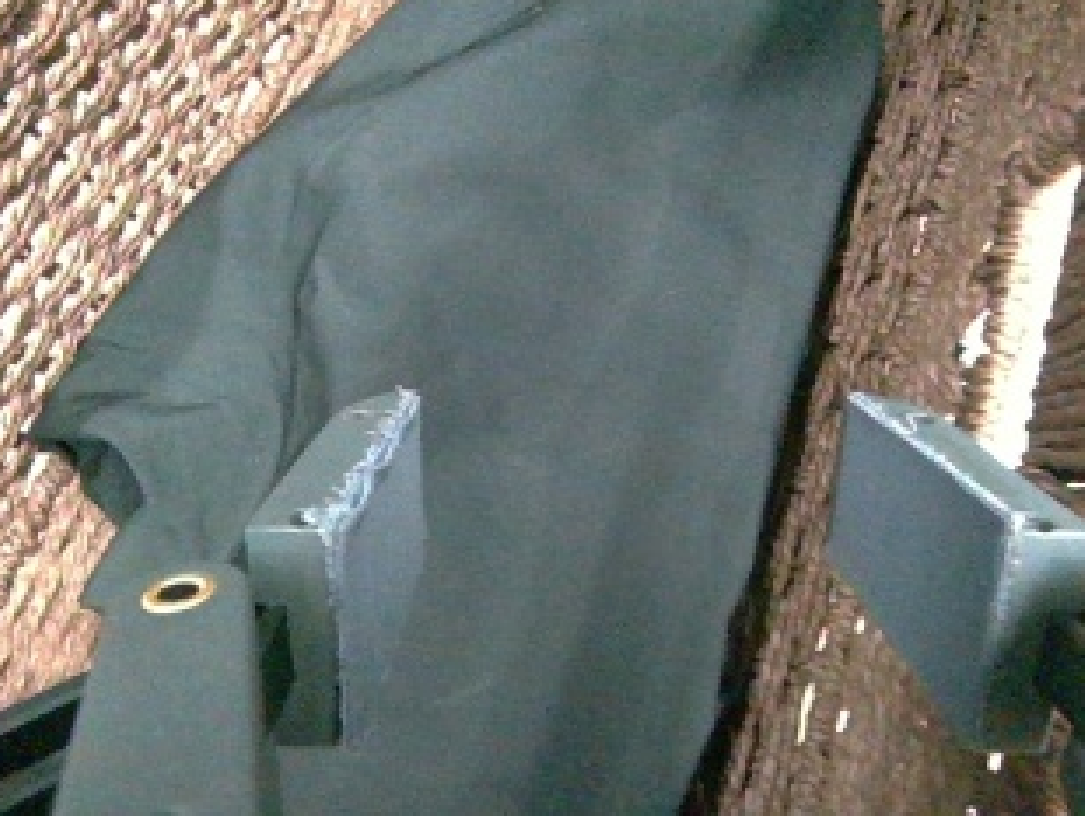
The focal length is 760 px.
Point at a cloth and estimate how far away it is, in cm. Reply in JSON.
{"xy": [519, 229], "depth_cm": 19.7}
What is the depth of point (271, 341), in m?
0.22
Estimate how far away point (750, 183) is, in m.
0.22
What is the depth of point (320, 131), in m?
0.22
